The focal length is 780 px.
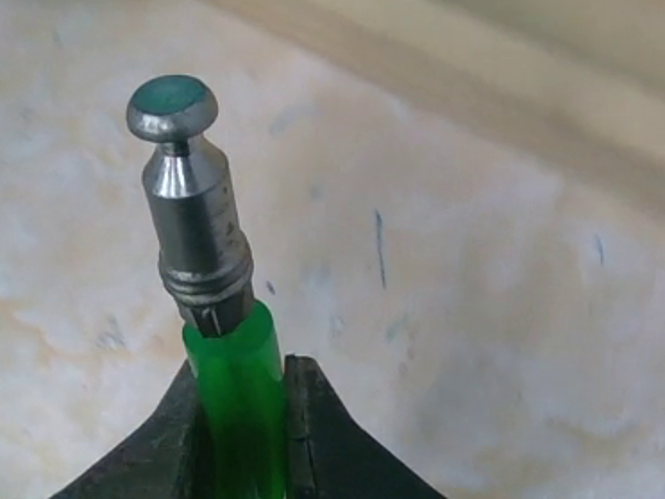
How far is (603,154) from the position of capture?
0.206 metres

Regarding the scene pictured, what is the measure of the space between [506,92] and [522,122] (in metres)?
0.029

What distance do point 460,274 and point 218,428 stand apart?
0.487ft

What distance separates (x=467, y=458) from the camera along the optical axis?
23.6cm

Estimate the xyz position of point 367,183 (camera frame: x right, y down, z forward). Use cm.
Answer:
(1.1, -2.2, 25.7)

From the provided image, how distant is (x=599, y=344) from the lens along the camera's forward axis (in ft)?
0.764

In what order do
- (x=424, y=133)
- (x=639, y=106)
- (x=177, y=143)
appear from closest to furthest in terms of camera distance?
1. (x=177, y=143)
2. (x=639, y=106)
3. (x=424, y=133)

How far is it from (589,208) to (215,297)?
6.77 inches

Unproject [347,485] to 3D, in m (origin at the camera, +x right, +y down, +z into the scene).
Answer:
(0.002, 0.026, 0.084)

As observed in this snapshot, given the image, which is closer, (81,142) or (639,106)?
(639,106)

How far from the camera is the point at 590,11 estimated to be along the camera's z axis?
0.796 ft

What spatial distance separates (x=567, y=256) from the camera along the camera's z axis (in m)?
0.238

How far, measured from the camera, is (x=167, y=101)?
8.1cm

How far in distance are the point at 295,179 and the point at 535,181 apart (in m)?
0.078

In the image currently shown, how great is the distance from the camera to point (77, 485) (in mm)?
83

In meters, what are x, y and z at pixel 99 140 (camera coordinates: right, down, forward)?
(-0.087, -0.041, 0.284)

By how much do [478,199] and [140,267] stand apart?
0.390 ft

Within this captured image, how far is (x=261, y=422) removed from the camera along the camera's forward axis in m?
0.109

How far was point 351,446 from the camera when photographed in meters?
0.097

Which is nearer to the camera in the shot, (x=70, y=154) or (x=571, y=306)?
(x=571, y=306)

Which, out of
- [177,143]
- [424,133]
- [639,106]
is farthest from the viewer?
[424,133]

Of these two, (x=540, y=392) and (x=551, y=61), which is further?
(x=540, y=392)

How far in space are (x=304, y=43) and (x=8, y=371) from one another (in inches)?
6.31
